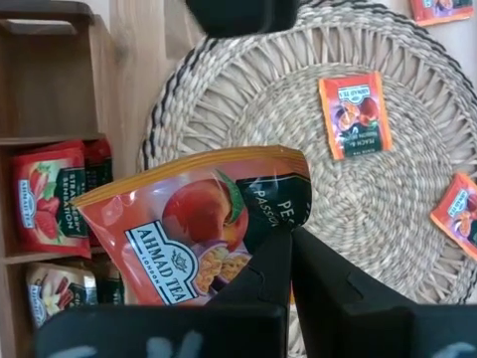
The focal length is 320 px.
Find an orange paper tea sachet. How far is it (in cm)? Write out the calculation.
Location: (355, 115)
Edge pixels: (348, 77), (362, 153)
Size in the image = √((362 − 348)² + (153 − 77)²) = 77 px
True size ≈ 7.4 cm
Distance from the camera = focal length × true size / size in the image = 320 × 7.4 / 77 = 30.8 cm
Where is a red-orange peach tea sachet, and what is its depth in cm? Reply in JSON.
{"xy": [181, 219], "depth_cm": 11.2}
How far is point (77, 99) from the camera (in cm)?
24.8
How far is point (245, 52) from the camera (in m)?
0.286
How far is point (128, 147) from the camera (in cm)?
26.7
